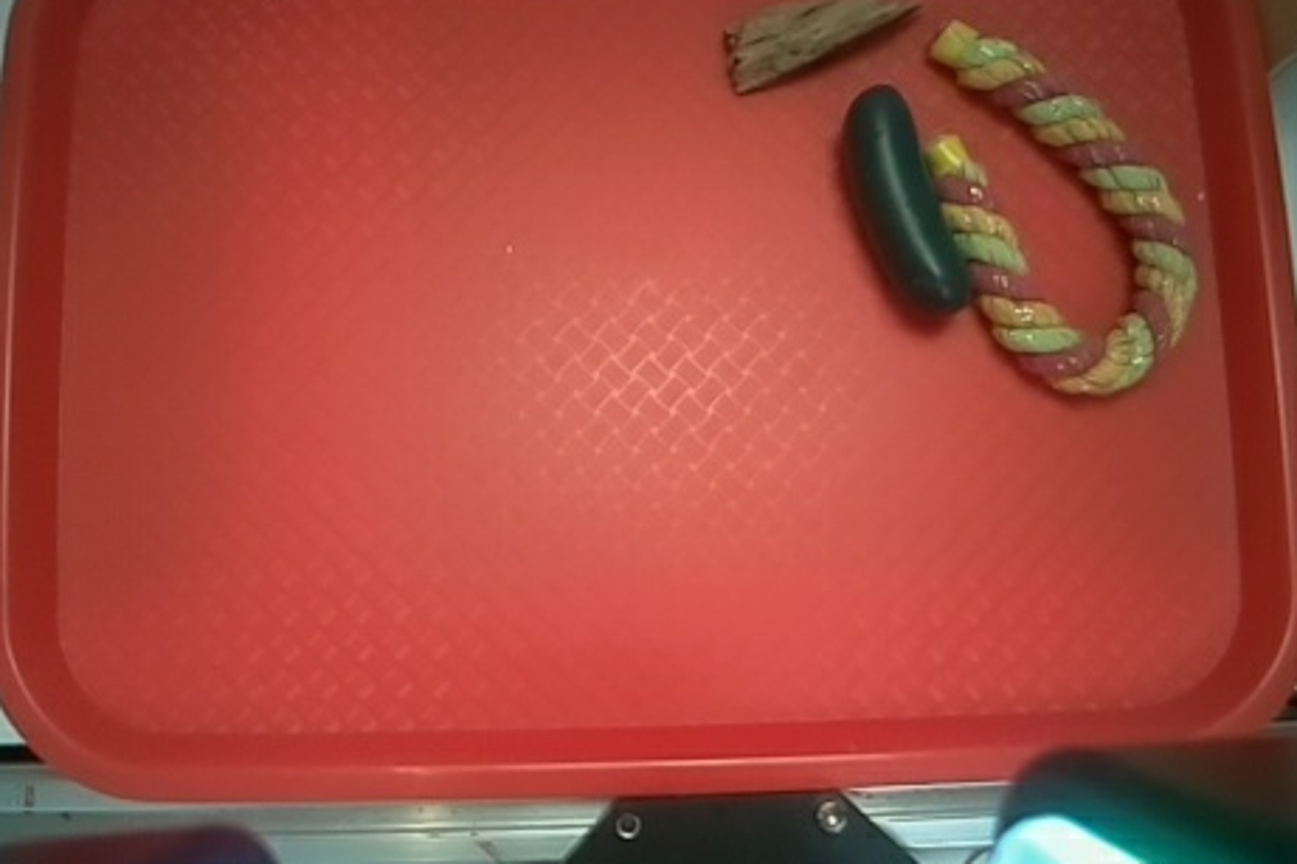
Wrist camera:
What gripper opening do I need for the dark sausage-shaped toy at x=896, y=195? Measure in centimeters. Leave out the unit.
2.3
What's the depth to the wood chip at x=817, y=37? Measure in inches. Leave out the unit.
11.3
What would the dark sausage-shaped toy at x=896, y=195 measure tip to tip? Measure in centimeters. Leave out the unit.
7.2
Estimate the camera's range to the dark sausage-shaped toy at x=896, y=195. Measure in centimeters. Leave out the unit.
27.8
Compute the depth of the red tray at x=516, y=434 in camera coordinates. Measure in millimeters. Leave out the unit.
290
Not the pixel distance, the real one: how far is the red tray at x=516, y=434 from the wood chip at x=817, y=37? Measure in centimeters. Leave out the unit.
15.8
